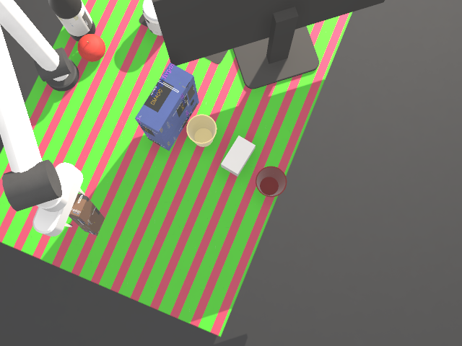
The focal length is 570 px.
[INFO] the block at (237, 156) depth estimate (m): 1.51
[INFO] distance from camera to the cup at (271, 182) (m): 1.54
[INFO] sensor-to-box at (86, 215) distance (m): 1.26
